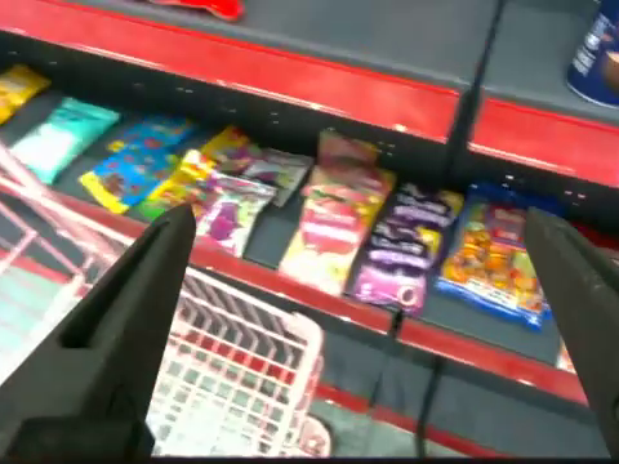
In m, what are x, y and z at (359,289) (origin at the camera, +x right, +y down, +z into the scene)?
(0.079, 0.089, 0.651)

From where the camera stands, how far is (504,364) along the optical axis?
0.607m

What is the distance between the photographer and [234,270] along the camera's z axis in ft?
2.349

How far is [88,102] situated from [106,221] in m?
0.330

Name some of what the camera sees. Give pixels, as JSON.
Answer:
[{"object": "pink wire cart", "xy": [214, 361]}]

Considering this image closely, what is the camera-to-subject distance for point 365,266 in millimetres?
671

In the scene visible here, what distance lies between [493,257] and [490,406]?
457 mm

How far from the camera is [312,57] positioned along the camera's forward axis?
1.138 feet

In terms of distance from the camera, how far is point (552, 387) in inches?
23.41

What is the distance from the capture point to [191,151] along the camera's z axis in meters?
0.818

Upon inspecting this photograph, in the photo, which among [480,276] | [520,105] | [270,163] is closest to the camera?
[520,105]

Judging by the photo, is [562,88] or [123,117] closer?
[562,88]

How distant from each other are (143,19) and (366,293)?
451mm

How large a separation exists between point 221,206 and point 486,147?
1.713 ft

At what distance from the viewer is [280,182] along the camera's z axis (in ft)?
2.541

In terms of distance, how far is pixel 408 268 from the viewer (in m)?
0.660

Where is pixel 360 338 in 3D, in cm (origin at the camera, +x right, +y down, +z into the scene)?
(11.7, 23.8, 93.6)

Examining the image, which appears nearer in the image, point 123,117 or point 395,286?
point 395,286
